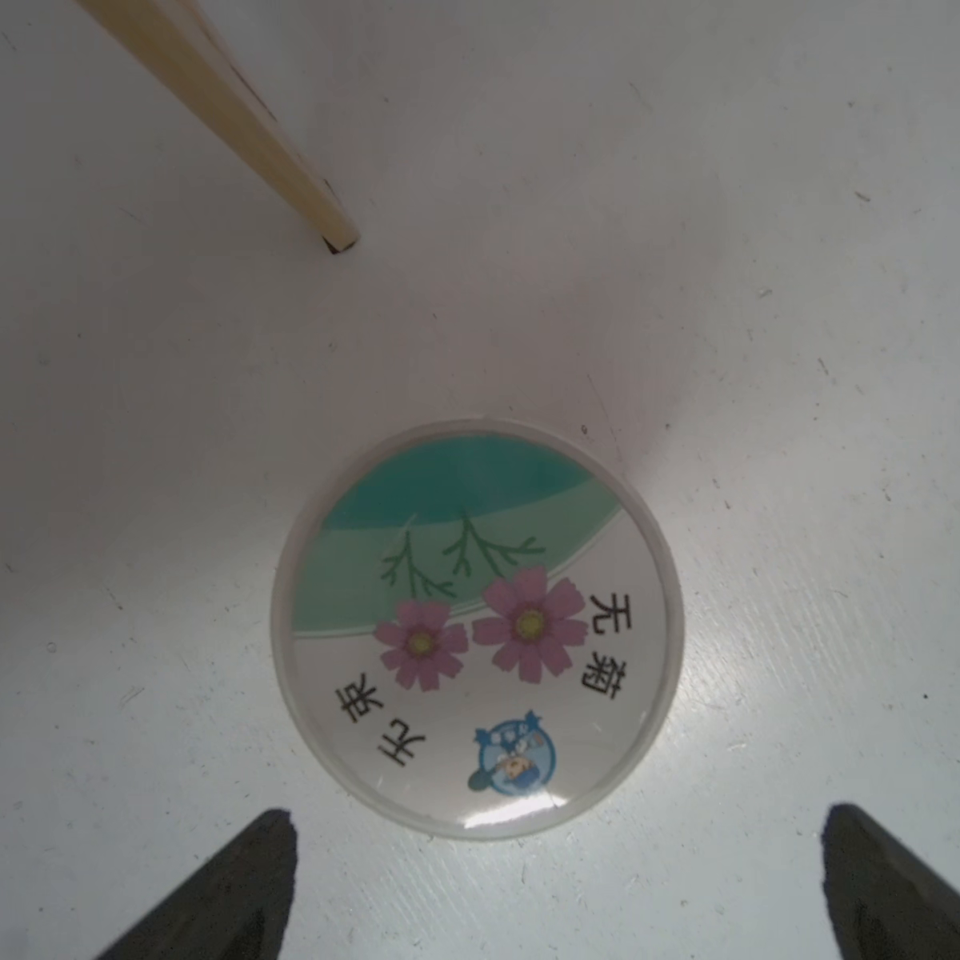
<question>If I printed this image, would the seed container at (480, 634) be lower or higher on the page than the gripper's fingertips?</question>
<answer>In the image, the seed container at (480, 634) appears higher than the gripper's fingertips.</answer>
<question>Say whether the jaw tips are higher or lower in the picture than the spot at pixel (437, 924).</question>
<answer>In the picture, the jaw tips appear higher than the spot at pixel (437, 924).</answer>
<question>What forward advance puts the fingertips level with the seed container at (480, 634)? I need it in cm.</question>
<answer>Around 2.1 centimetres to go.</answer>
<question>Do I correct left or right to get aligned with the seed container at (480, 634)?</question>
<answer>Left, no doubt.</answer>
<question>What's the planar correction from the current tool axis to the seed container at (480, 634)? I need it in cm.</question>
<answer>Shift 1.0 centimetres to the left and 2.2 centimetres up.</answer>
